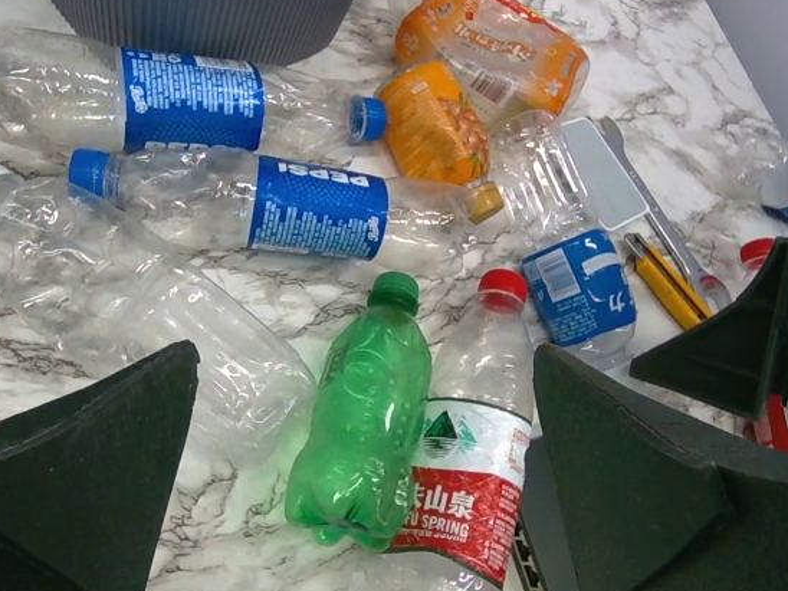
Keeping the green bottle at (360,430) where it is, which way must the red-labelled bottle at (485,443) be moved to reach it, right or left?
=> Left.
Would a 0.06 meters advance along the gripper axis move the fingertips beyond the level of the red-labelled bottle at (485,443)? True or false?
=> True.
